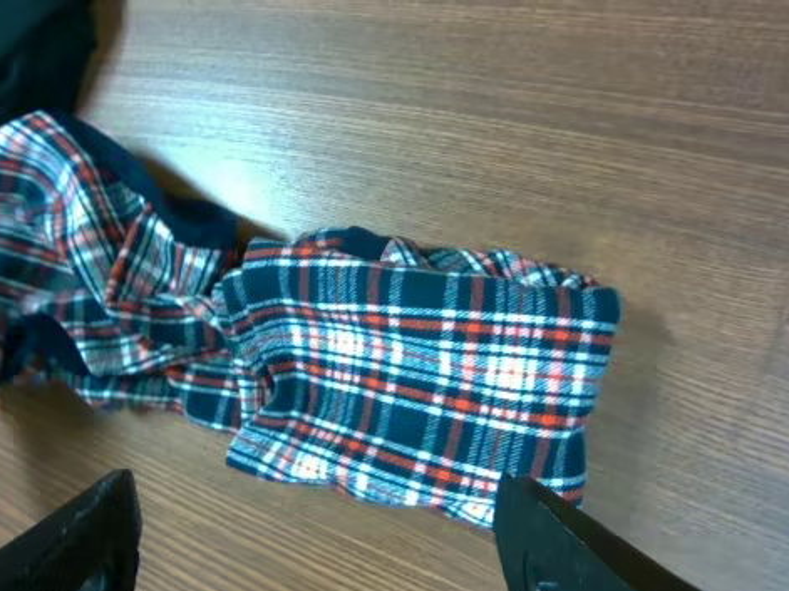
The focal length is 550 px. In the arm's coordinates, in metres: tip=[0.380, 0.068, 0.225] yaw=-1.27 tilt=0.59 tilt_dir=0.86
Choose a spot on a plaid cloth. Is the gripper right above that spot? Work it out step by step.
Plaid cloth: at (392, 360)
Going straight down, the gripper lands at: (455, 393)
Error right in the picture ≈ -0.032 m
Error up in the picture ≈ 0.015 m
Picture right, in the arm's axes = (cos(yaw), sin(yaw)) = (cos(-1.27), sin(-1.27)) = (0.296, -0.955)
Picture up, in the arm's axes = (-sin(yaw), cos(yaw)) = (0.955, 0.296)
Move = error right × picture right + error up × picture up = -0.032 × (0.296, -0.955) + 0.015 × (0.955, 0.296) = (0.005, 0.035) m
New position = tip + move = (0.380, 0.068) + (0.005, 0.035) = (0.385, 0.103) m
Distance to move = √(0.005² + 0.035²) = 0.035 m
Lined up (within 0.02 m)? 0.035 ≥ 0.02, so no
